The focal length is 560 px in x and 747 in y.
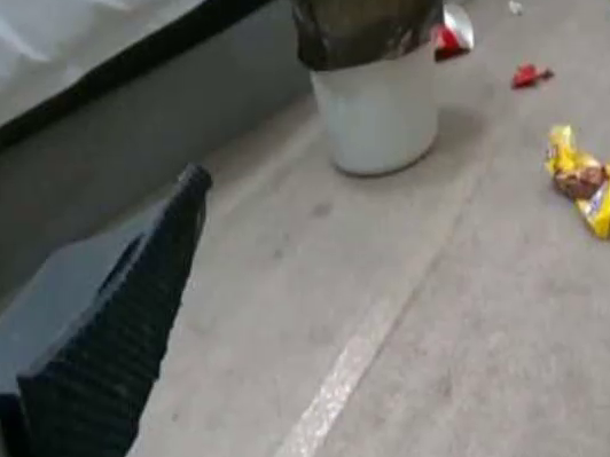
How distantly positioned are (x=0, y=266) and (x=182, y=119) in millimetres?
351

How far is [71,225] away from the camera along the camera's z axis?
1.03 m

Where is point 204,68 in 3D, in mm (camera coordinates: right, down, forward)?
(-190, -236, 1128)

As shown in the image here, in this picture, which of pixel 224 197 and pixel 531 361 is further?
pixel 224 197

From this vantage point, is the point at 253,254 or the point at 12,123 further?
the point at 12,123

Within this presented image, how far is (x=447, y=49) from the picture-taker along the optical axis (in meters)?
1.23

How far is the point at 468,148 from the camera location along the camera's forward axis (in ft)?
2.96

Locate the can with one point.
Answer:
[374, 47]

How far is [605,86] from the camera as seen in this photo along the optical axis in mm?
933

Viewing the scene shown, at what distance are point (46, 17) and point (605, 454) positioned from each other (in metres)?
0.81

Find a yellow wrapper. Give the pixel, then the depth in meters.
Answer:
(588,179), 0.679 meters

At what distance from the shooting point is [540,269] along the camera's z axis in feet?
2.08

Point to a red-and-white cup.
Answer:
(452, 31)

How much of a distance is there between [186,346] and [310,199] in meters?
0.29

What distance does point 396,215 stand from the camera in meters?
0.82

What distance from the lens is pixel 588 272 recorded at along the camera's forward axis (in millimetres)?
606

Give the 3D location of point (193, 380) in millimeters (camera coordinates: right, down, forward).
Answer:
(-126, 132, 681)

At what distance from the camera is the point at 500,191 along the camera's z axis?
0.79m

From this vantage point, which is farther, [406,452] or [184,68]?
[184,68]

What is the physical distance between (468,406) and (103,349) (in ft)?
1.62
